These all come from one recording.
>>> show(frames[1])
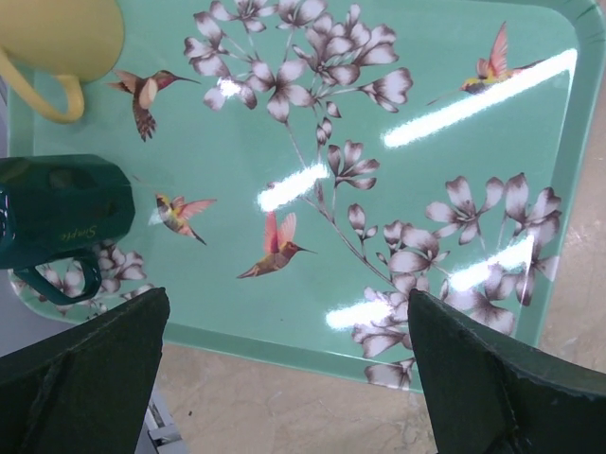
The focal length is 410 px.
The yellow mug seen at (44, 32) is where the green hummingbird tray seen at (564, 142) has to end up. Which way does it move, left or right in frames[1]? Left.
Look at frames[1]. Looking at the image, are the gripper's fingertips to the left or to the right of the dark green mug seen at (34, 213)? Right.
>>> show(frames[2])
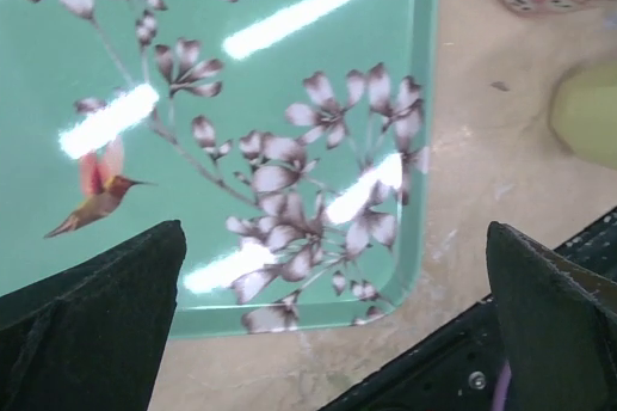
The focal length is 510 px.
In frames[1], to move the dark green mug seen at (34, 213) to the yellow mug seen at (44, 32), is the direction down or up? Up.
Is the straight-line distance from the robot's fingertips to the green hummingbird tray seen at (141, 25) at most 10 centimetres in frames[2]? No.
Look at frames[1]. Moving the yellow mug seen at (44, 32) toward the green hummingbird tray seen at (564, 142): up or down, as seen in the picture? Down.
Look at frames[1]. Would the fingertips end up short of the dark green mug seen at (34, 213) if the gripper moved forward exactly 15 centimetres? No.
